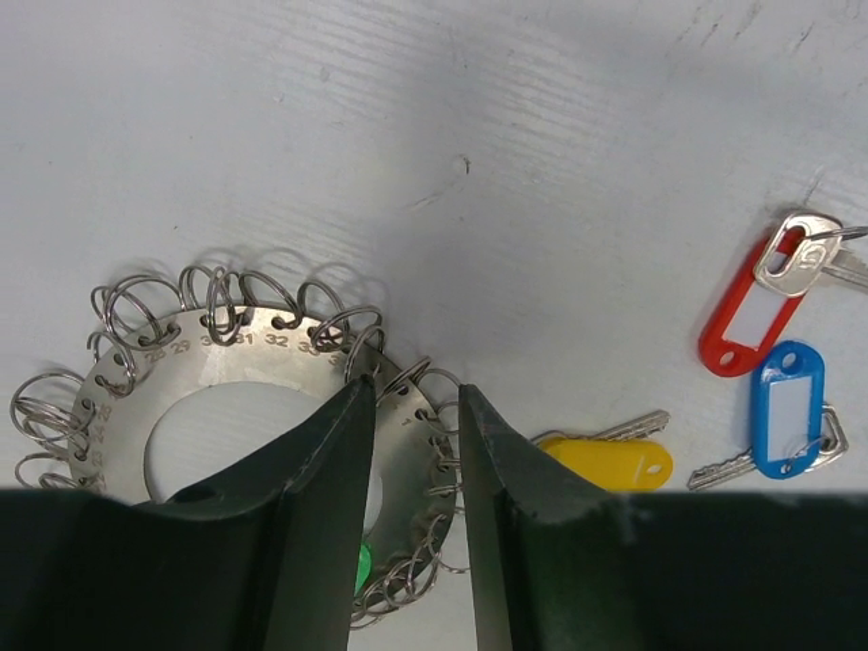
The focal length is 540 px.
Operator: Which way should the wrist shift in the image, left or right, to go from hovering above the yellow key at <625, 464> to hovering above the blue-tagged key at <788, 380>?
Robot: right
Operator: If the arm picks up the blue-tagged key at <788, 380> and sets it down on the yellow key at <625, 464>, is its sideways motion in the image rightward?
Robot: no
